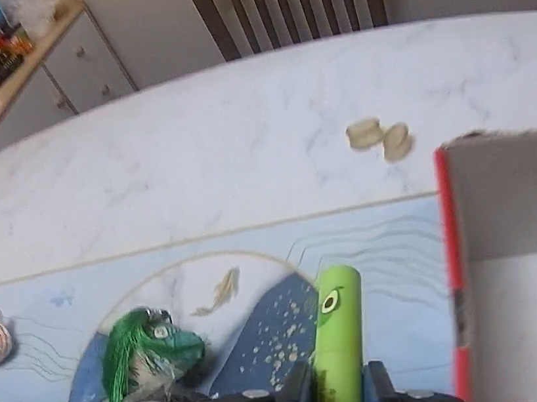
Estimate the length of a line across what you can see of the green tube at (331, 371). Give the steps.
True size ≈ 1.3 cm
Edges: (314, 371), (361, 371)
Size in the image = 361 − 314 = 47 px
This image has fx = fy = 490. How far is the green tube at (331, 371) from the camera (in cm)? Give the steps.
Distance = focal length × true size ÷ size in the image = 490 × 1.3 ÷ 47 = 13.6 cm
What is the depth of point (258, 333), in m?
0.352
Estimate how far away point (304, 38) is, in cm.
117.6
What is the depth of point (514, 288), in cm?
31.6
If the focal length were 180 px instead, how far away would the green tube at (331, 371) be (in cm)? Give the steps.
Distance = focal length × true size ÷ size in the image = 180 × 1.3 ÷ 47 = 5.0 cm
